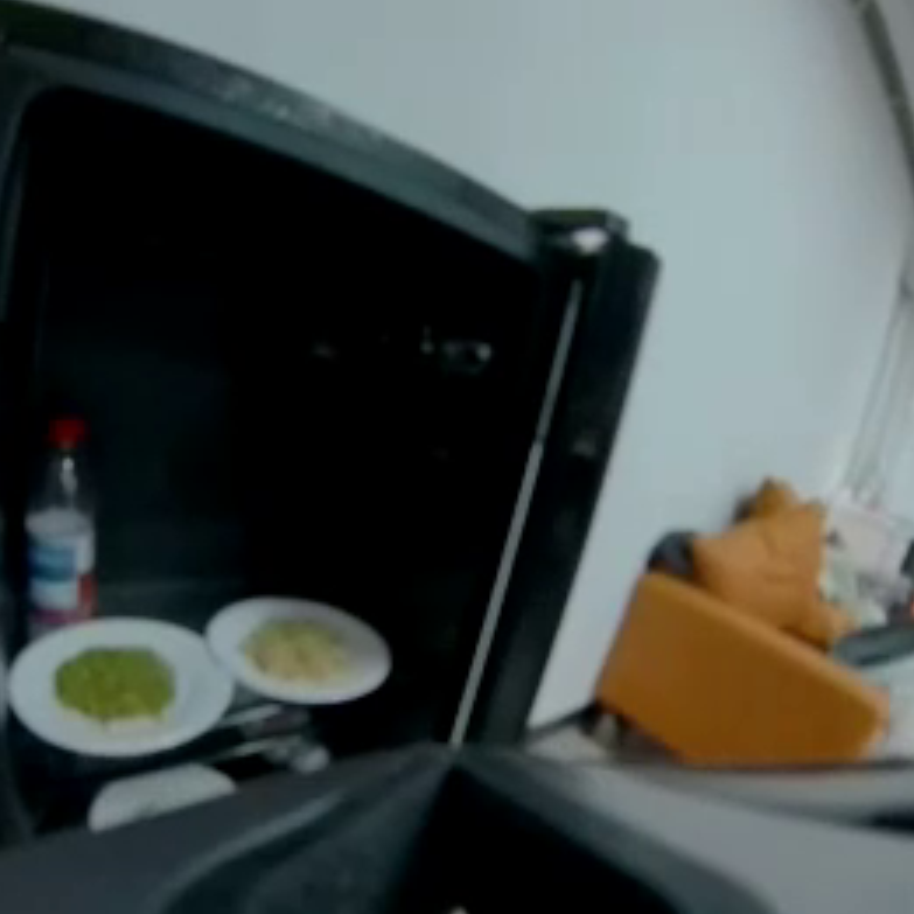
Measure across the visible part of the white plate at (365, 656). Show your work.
True size ≈ 14.2 cm
Edge pixels: (215, 651), (386, 651)
Apparent size = 386 - 215 = 171 px
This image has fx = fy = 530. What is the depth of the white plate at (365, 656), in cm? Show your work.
Depth = focal length * true size / apparent size = 530 * 14.2 / 171 = 44.0 cm
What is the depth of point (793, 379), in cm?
163.9
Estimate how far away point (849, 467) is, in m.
2.705
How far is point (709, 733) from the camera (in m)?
1.149
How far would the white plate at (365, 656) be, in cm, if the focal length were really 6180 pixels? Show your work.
Depth = focal length * true size / apparent size = 6180 * 14.2 / 171 = 513.2 cm
